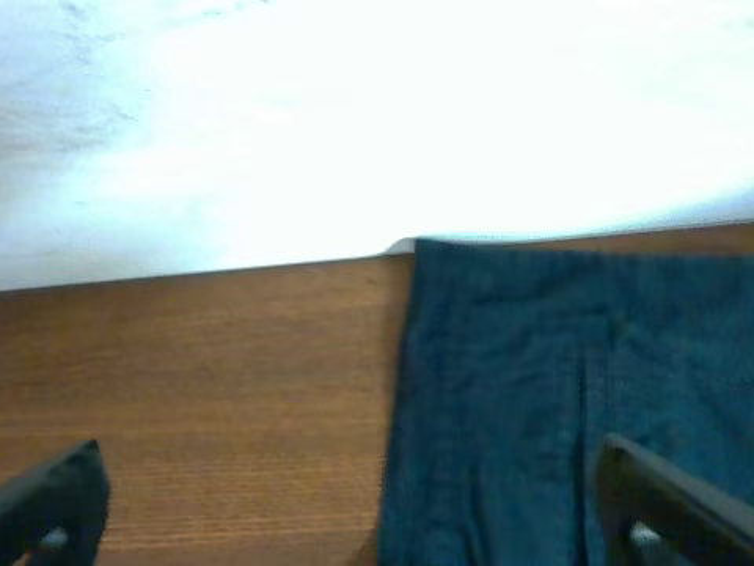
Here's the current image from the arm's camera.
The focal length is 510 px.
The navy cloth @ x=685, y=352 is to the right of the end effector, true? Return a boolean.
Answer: true
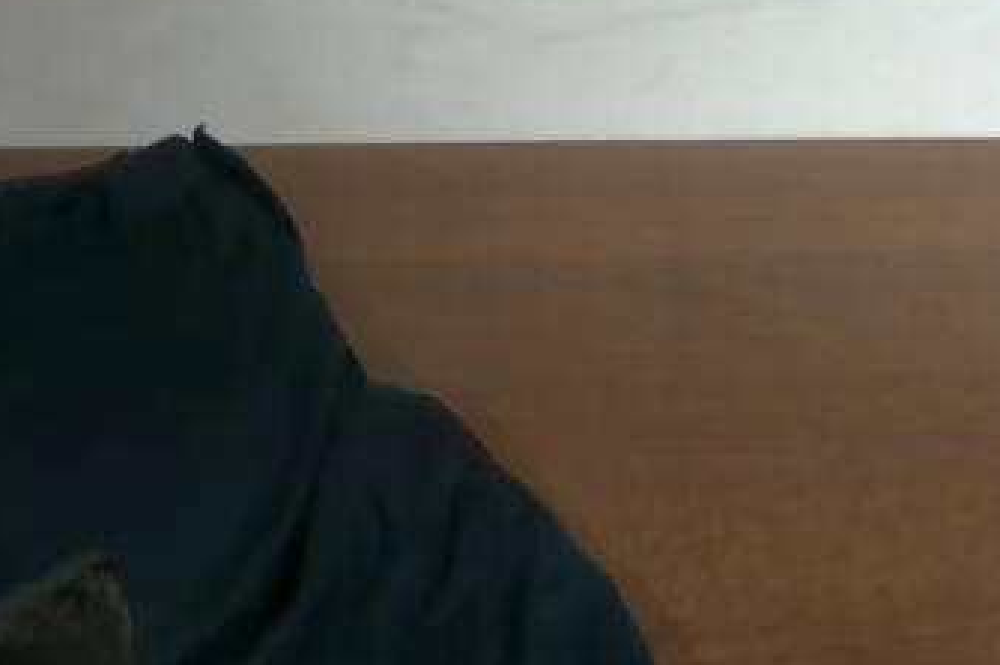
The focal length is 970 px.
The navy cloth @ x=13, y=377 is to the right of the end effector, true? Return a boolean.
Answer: false
